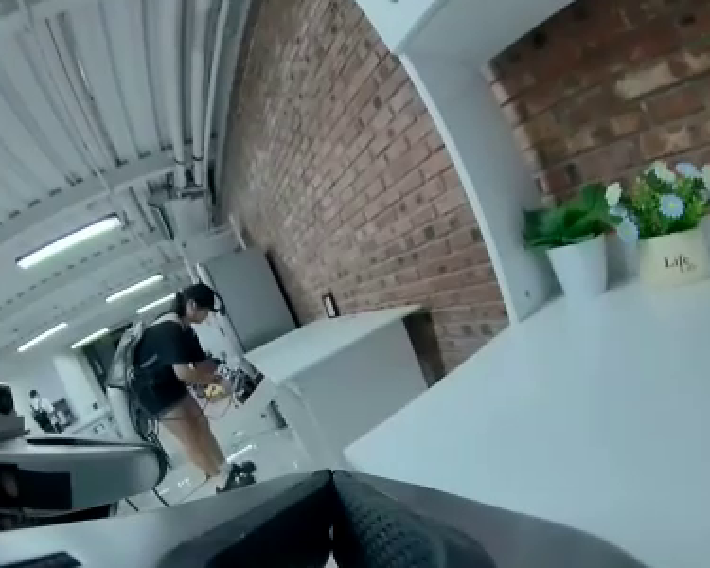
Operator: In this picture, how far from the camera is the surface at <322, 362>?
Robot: Looks like 0.868 m.
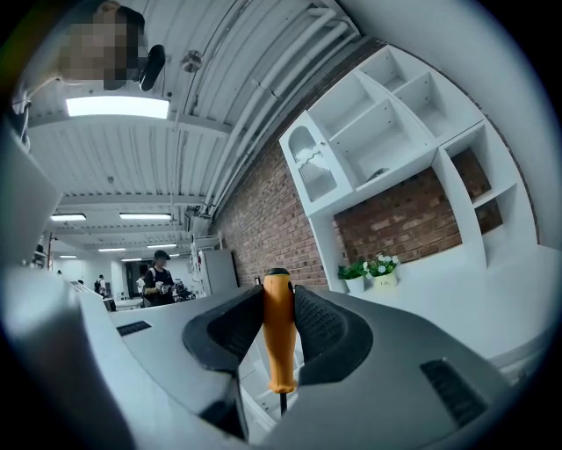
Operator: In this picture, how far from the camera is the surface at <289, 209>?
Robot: Looks like 1.314 m.
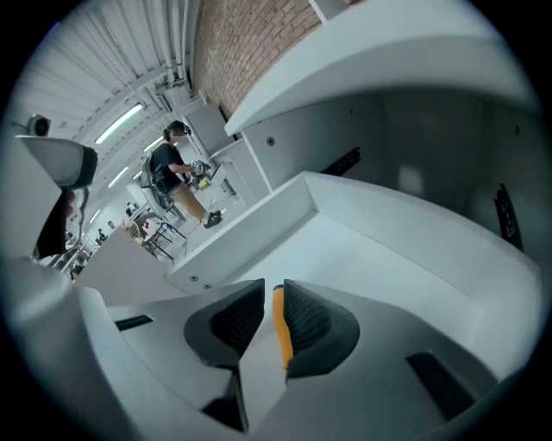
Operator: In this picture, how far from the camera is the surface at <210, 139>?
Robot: Looks like 1.673 m.
